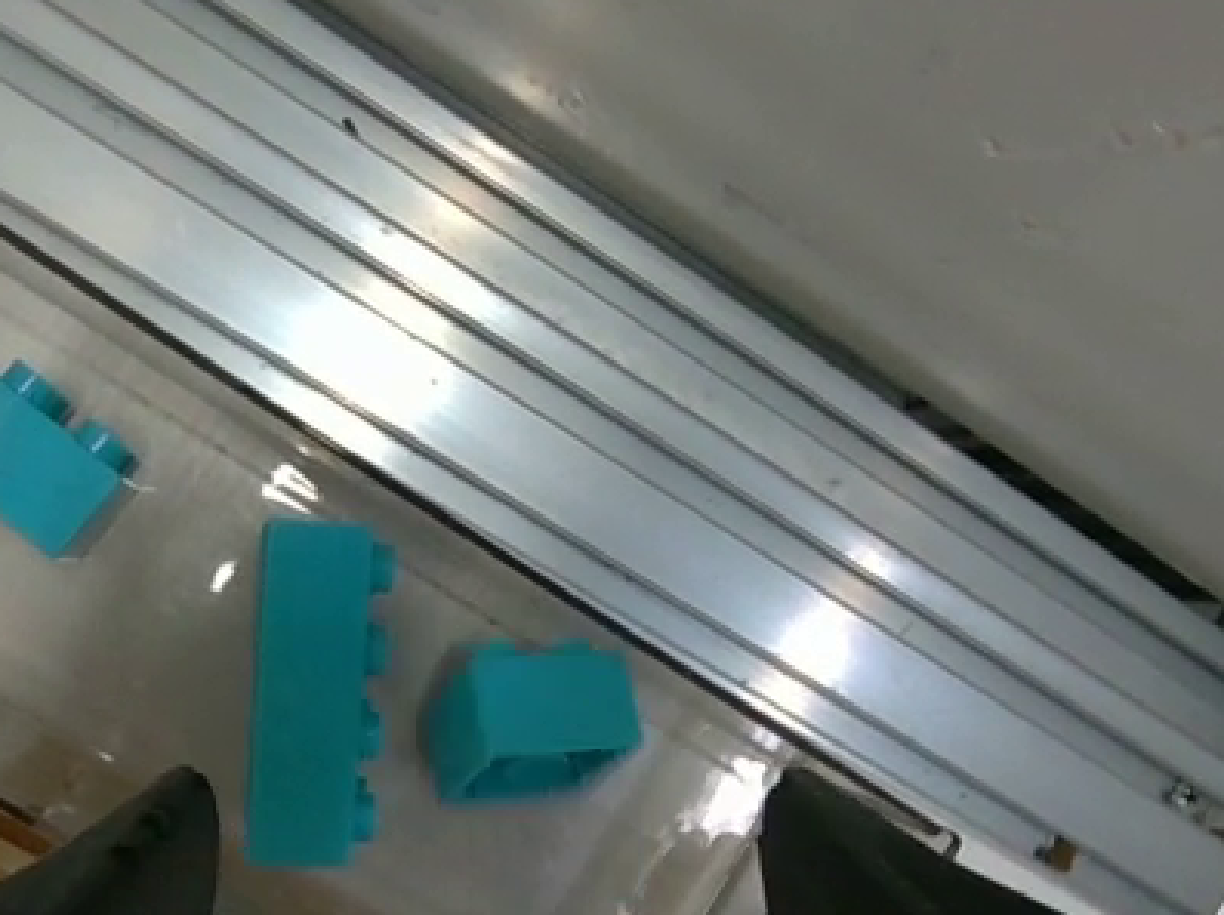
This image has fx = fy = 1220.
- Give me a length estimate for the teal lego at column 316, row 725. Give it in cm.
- Around 6.3 cm.
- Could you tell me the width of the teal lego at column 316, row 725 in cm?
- Around 2.0 cm.
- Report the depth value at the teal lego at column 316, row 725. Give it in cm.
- Around 21.9 cm.
